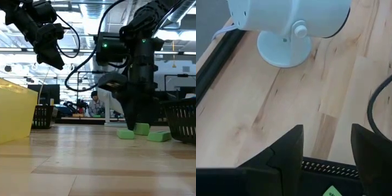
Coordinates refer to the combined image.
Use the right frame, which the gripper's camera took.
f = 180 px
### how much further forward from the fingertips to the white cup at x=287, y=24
14.4 cm.

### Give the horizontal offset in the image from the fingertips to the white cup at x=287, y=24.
4.3 cm to the left.

